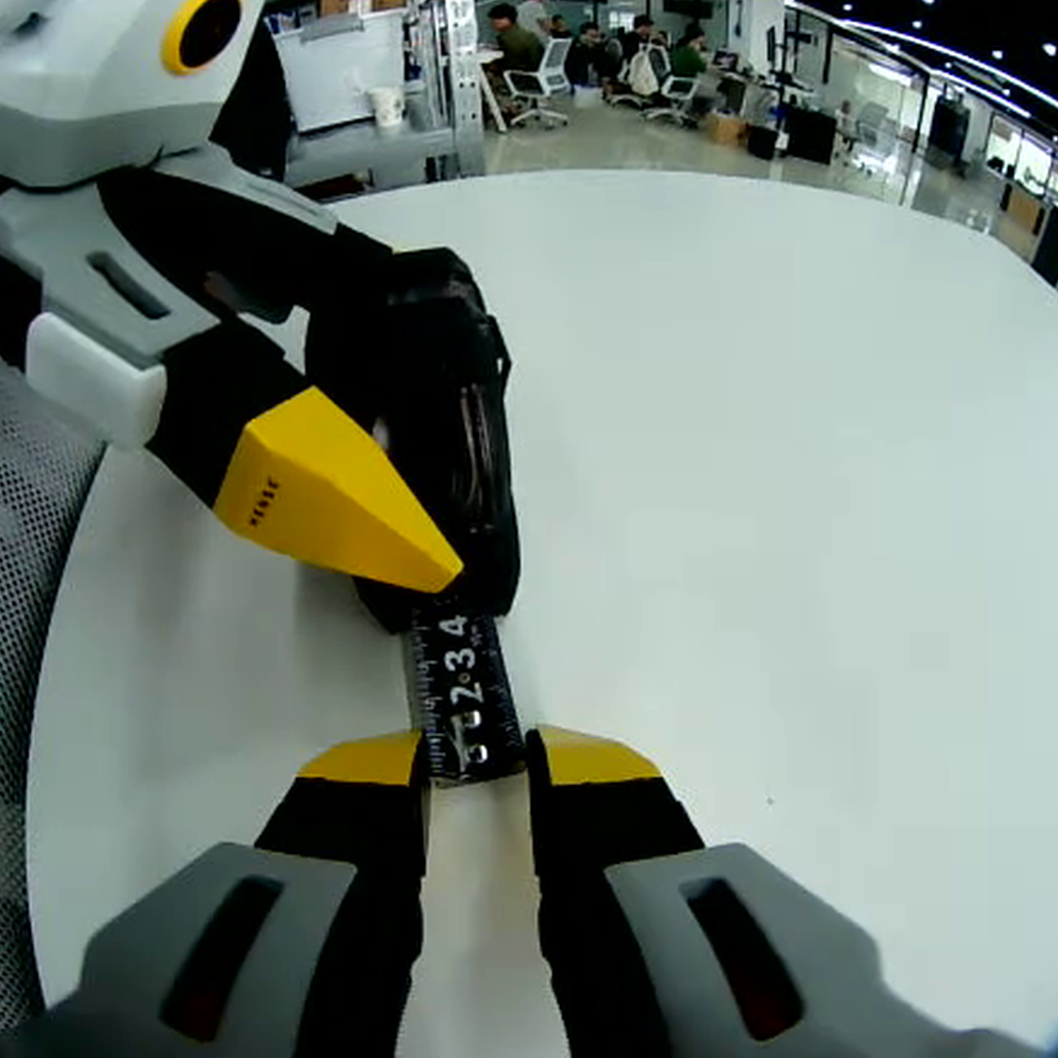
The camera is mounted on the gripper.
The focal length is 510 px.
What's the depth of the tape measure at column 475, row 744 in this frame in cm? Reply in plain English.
About 10.8 centimeters from the camera.
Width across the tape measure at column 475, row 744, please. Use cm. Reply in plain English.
About 2.3 centimeters, judging by the image.
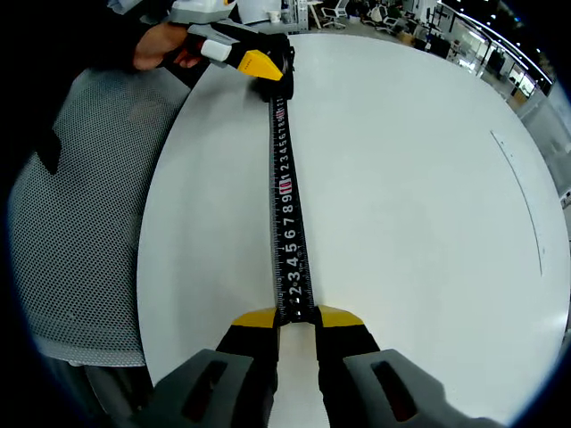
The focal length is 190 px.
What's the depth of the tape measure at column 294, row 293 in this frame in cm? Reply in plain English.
About 11.4 centimeters from the camera.
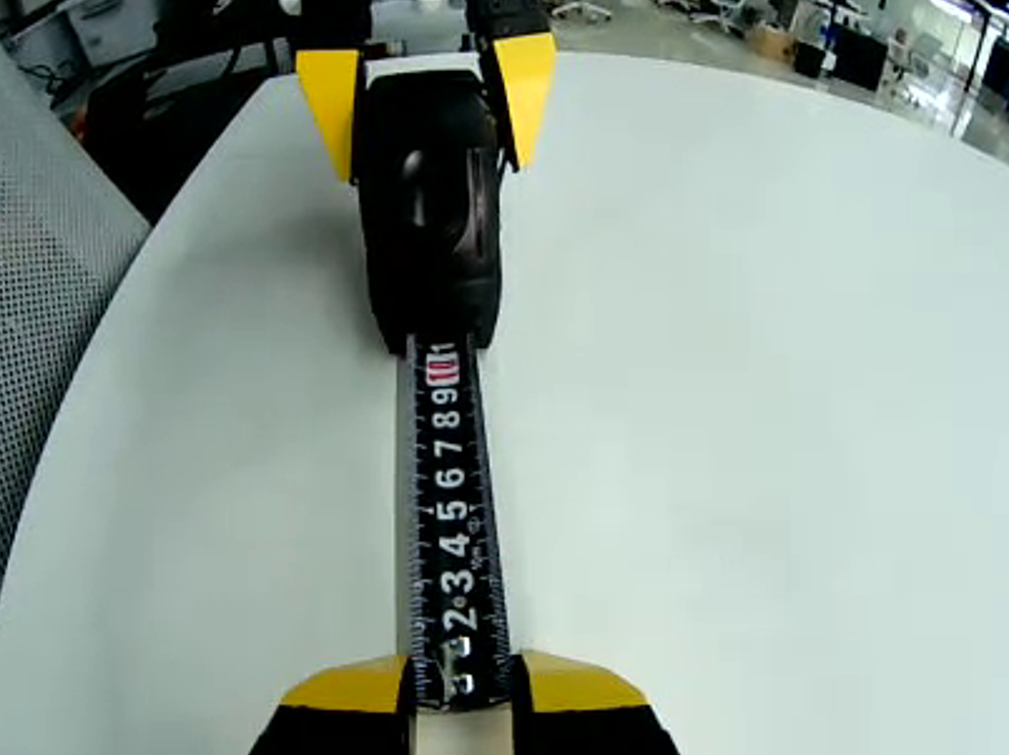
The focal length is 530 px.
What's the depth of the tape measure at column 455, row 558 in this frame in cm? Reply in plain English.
About 12.8 centimeters from the camera.
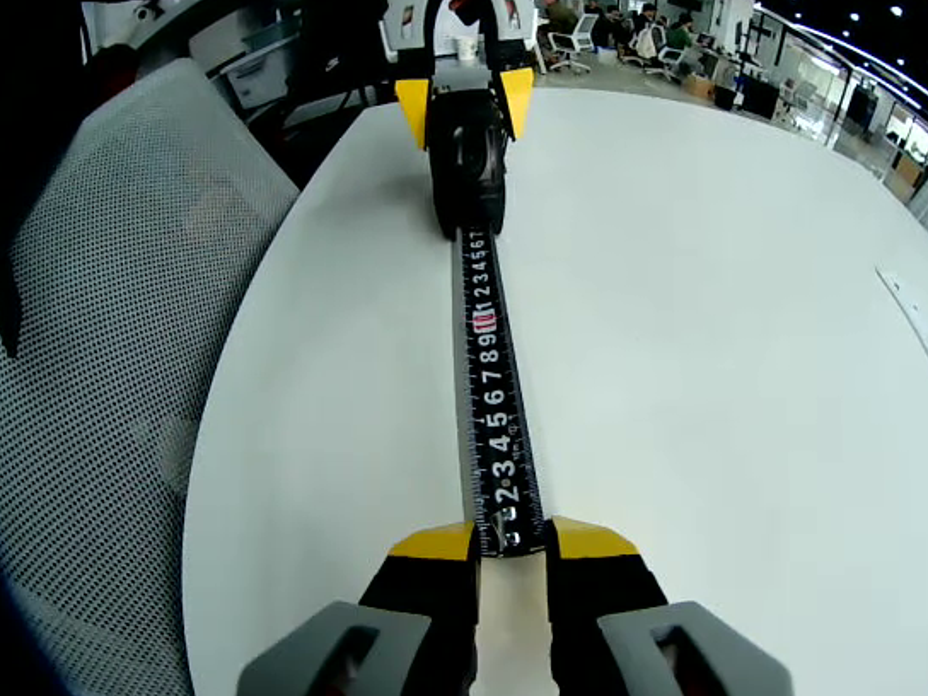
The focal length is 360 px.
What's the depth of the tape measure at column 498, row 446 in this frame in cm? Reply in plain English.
About 13.2 centimeters from the camera.
